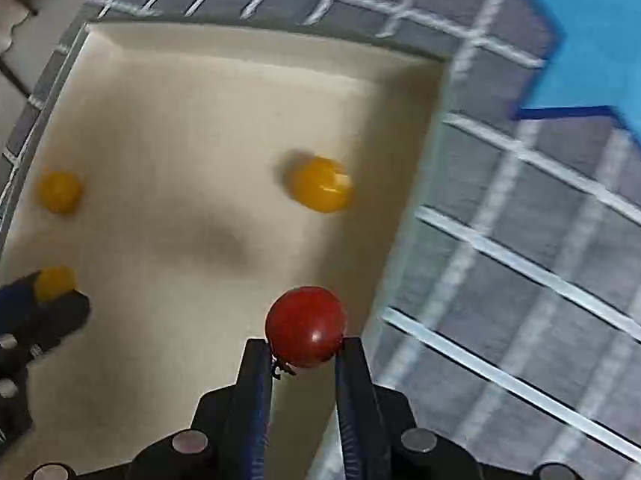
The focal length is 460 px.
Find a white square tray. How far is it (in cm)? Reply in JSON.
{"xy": [237, 34], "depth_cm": 19.2}
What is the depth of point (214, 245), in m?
0.204
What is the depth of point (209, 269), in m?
0.203
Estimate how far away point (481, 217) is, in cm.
17.1
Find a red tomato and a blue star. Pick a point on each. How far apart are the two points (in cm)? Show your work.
Red tomato: at (306, 327), depth ~ 11.2 cm
Blue star: at (621, 59), depth ~ 15.8 cm
Offset across the image ~ 17.4 cm
Depth offset = 15.8 - 11.2 = 4.6 cm
Total distance = sqrt(offset across the image**2 + depth offset**2) = sqrt(17.4**2 + 4.6**2) = 18.0 cm
